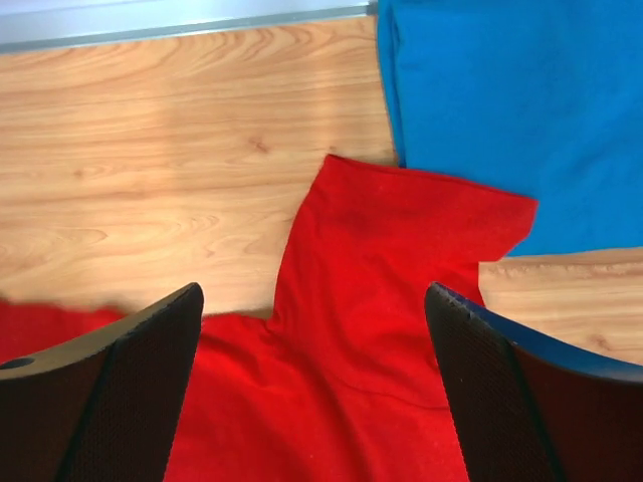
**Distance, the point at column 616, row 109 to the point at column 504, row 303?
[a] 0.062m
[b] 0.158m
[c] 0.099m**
[b] 0.158m

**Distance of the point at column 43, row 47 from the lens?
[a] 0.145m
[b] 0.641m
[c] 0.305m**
[c] 0.305m

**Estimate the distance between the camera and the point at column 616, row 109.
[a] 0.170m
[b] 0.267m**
[b] 0.267m

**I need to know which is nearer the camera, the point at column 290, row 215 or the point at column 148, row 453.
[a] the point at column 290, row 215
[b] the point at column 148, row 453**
[b] the point at column 148, row 453

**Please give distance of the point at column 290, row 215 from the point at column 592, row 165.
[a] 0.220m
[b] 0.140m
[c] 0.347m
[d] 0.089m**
[a] 0.220m

